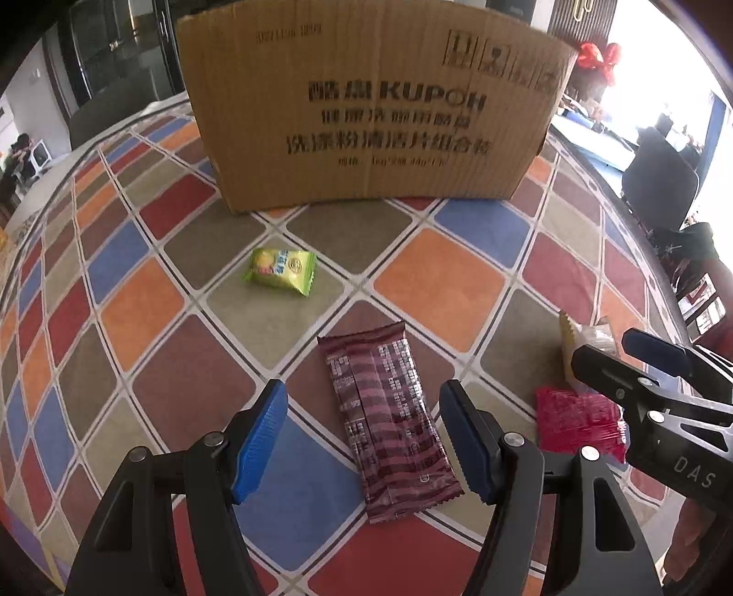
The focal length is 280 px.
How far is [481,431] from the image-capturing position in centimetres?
7.6

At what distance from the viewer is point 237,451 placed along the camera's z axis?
70 mm

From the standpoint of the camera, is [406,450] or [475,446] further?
[406,450]

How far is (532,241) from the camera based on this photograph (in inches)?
7.47

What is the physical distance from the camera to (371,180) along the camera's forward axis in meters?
0.178

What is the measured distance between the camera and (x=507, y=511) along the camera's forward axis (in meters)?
0.046

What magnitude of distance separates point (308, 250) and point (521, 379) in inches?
6.00

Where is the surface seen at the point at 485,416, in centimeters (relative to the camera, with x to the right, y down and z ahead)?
(4.1, 3.5, 8.3)

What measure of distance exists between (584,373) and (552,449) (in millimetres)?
45

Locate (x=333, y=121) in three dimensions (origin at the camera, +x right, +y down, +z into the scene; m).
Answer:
(-0.017, -0.107, 0.132)

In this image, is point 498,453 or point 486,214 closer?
point 498,453

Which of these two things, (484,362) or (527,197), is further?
(527,197)

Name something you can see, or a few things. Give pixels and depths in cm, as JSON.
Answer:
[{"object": "striped bar", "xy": [390, 427], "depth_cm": 12.1}, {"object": "cardboard box", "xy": [367, 106], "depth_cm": 12.5}]

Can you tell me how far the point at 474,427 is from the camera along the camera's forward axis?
0.258 feet

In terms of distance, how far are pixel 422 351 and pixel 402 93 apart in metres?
0.143

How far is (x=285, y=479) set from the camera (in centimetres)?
11.5

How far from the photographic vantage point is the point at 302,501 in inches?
4.34

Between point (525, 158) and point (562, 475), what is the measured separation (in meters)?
0.202
